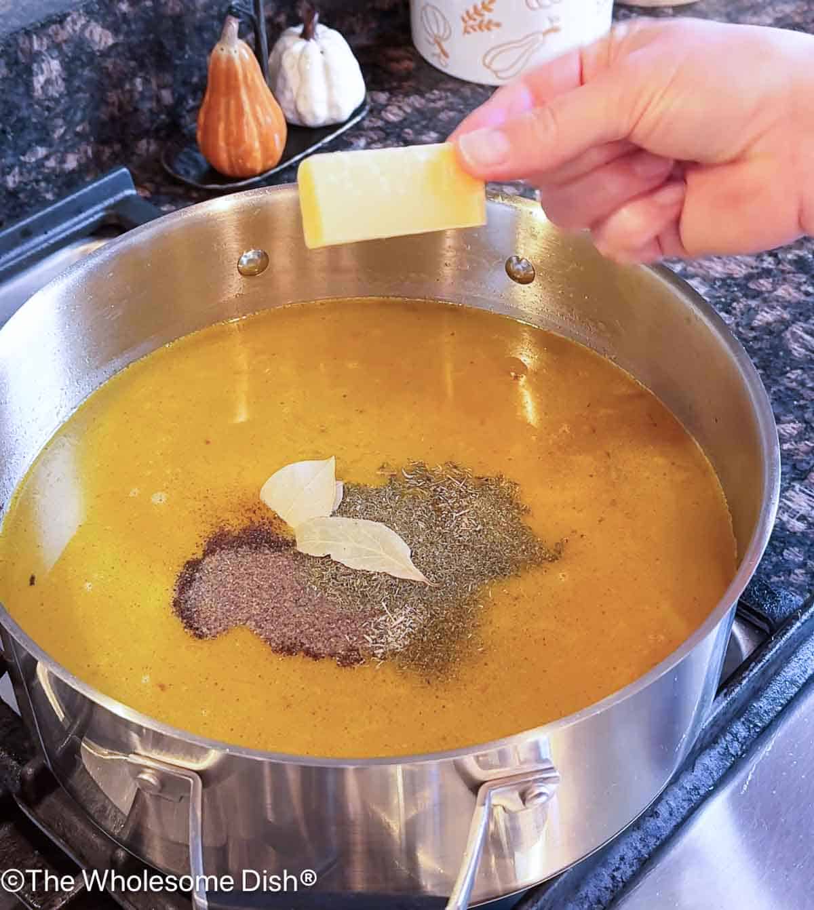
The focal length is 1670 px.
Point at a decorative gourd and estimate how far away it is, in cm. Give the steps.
Position in the image: (239, 112)
Edge pixels: (226, 17), (247, 175)
Apparent span = √((247 - 226)² + (175 - 17)²) = 159 px
True span ≈ 7.9 cm
Depth = focal length × true span / apparent span = 1670 × 7.9 / 159 = 83.0 cm
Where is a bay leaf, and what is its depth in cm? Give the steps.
Position in the image: (358, 545)
Edge pixels: (296, 528), (428, 582)
Apparent span = √((428 - 296)² + (582 - 528)²) = 143 px
True span ≈ 6.0 cm
Depth = focal length × true span / apparent span = 1670 × 6.0 / 143 = 70.1 cm
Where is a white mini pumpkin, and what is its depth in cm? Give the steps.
Position in the image: (315, 74)
Edge pixels: (297, 26), (332, 123)
Apparent span = √((332 - 297)² + (123 - 26)²) = 103 px
True span ≈ 5.4 cm
Depth = focal length × true span / apparent span = 1670 × 5.4 / 103 = 87.6 cm
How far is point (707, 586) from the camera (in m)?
0.71
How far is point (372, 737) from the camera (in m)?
0.65
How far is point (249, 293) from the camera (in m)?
0.81
